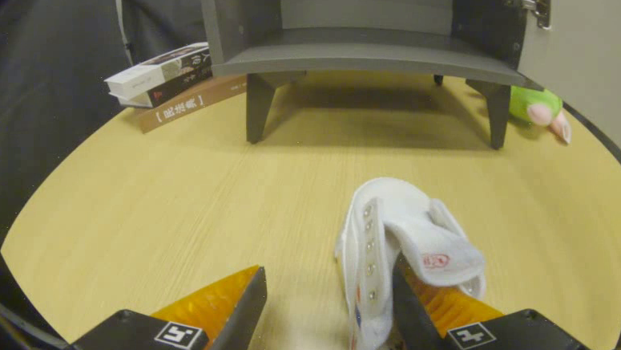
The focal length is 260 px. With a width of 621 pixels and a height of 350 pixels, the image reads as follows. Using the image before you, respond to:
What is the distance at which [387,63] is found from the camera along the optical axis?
0.740 ft

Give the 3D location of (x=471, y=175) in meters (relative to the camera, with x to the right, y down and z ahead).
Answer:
(0.184, 0.002, 0.255)

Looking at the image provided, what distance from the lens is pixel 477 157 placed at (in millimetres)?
280

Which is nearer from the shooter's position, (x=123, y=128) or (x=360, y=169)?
(x=360, y=169)

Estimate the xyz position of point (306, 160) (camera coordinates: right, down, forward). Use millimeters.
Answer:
(-5, -19, 291)

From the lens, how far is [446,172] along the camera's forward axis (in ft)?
0.856

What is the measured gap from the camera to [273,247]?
20.1 cm

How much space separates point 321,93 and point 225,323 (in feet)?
1.422

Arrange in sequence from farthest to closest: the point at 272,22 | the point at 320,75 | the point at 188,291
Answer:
the point at 320,75 > the point at 272,22 > the point at 188,291

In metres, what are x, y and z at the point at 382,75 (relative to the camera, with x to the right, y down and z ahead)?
(0.161, -0.257, 0.529)

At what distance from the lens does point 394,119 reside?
0.362 meters

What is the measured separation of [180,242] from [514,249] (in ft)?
1.005

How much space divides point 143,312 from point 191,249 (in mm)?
83

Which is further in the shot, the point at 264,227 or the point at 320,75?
the point at 320,75

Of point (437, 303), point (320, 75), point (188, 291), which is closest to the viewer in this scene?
point (437, 303)

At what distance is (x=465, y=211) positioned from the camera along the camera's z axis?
0.706 ft

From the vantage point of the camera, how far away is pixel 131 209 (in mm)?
236

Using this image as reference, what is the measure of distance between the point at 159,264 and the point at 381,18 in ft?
1.852

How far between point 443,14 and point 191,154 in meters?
0.548

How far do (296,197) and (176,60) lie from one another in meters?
0.361

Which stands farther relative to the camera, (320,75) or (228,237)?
(320,75)

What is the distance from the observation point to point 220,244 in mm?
204

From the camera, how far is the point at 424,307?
9.3 centimetres
